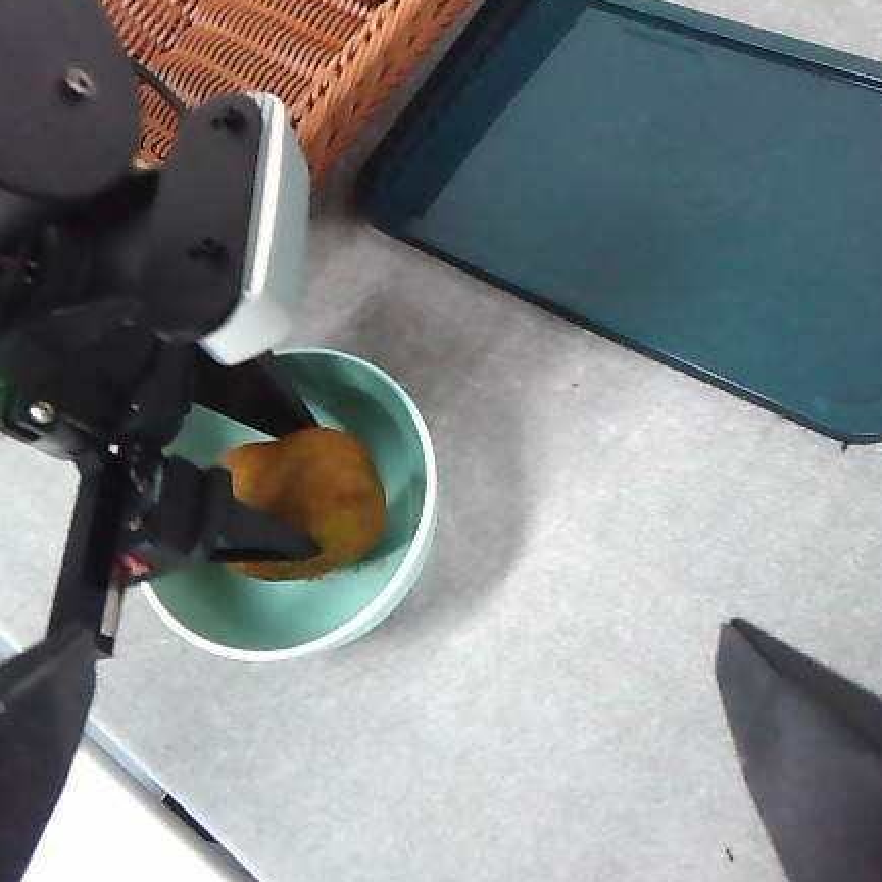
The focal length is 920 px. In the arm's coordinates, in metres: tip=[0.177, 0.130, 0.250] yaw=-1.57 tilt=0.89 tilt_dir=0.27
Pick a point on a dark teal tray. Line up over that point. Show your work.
Dark teal tray: pixel (697, 188)
Where the gripper would land: (605, 812)
Offset right in the image: about 0.062 m
Offset up in the image: about 0.248 m
Image right, in the arm's axes = (cos(yaw), sin(yaw)) = (cos(-1.57), sin(-1.57)) = (0.001, -1.000)
Image up, in the arm's axes = (-sin(yaw), cos(yaw)) = (1.000, 0.001)
Move = offset right * image right + offset up * image up = 0.062 * (0.001, -1.000) + 0.248 * (1.000, 0.001) = (0.248, -0.062) m
Target = tip + move = (0.177, 0.130) + (0.248, -0.062) = (0.425, 0.068) m
Length of the move = sqrt(0.248^2 + (-0.062)^2) = 0.256 m
Lined up before the move (within 0.02 m)? 0.256 >= 0.02, so no
